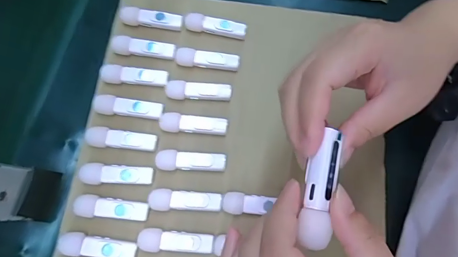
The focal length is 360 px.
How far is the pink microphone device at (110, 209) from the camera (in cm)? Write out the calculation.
Edge pixels: (72, 205), (148, 211)
Physical size parallel to the image plane ≈ 6.9 cm
Apparent size = √((148 - 72)² + (211 - 205)²) = 76 px
Distance = focal length × physical size / apparent size = 360 × 6.9 / 76 = 32.7 cm
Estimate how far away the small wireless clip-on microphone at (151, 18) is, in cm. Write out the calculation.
Edge pixels: (119, 14), (182, 21)
Physical size parallel to the image plane ≈ 6.9 cm
Apparent size = √((182 - 119)² + (21 - 14)²) = 63 px
Distance = focal length × physical size / apparent size = 360 × 6.9 / 63 = 39.4 cm
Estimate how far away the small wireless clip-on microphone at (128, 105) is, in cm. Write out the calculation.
Edge pixels: (92, 102), (162, 113)
Physical size parallel to the image plane ≈ 6.9 cm
Apparent size = √((162 - 92)² + (113 - 102)²) = 71 px
Distance = focal length × physical size / apparent size = 360 × 6.9 / 71 = 35.0 cm
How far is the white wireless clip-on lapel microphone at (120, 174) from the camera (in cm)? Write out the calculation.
Edge pixels: (77, 174), (153, 174)
Physical size parallel to the image plane ≈ 7.0 cm
Apparent size = 153 - 77 = 76 px
Distance = focal length × physical size / apparent size = 360 × 7.0 / 76 = 33.2 cm
